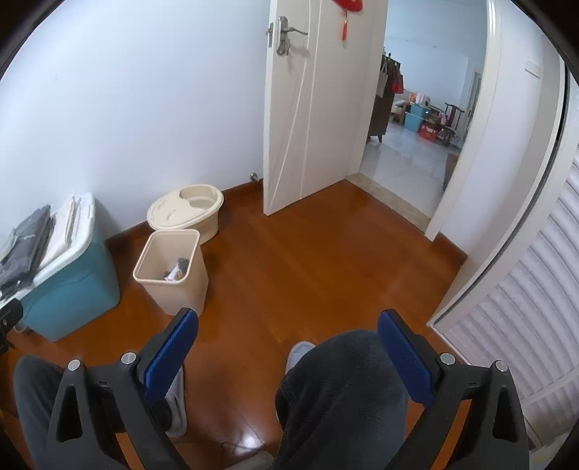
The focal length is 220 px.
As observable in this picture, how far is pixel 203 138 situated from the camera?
0.968m

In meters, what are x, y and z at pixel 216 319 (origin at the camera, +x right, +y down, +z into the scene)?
(-0.282, 0.276, 0.780)

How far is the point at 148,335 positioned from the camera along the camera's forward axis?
68.0 cm

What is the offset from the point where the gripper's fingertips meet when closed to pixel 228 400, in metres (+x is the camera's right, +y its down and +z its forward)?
(-0.202, 0.455, 0.434)

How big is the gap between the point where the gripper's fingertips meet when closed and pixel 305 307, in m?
0.756

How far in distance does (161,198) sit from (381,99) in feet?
7.979

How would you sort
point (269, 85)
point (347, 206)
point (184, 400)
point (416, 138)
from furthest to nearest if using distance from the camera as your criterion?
point (416, 138) > point (347, 206) > point (269, 85) > point (184, 400)

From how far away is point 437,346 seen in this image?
0.723 meters

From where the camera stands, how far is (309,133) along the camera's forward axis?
3.516ft

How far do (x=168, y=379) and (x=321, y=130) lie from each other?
1285 mm

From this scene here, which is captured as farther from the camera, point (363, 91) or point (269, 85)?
point (363, 91)

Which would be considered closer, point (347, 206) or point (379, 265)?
point (379, 265)

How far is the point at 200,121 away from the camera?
897 millimetres

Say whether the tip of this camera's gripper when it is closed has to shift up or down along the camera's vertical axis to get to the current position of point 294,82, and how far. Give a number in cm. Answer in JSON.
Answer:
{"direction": "up", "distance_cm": 76.5}

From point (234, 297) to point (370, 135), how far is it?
96.32 inches

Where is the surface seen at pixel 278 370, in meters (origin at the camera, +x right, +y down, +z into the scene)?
(-0.042, 0.414, 0.662)

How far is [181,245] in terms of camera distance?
782 millimetres

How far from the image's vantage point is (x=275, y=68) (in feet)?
2.231

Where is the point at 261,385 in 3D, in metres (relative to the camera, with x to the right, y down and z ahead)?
(-0.098, 0.452, 0.617)

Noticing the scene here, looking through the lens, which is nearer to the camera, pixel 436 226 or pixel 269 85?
pixel 269 85

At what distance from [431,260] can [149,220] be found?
1.492 m

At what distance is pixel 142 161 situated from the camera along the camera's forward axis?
82.8 cm

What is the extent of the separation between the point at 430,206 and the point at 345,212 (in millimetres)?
809

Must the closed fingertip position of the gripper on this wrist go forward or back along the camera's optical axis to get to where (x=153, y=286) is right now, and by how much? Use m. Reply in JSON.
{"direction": "forward", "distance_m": 0.485}

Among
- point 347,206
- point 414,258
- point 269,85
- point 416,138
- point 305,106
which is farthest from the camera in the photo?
point 416,138

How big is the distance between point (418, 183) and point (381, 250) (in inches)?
46.70

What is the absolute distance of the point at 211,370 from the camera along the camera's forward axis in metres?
0.633
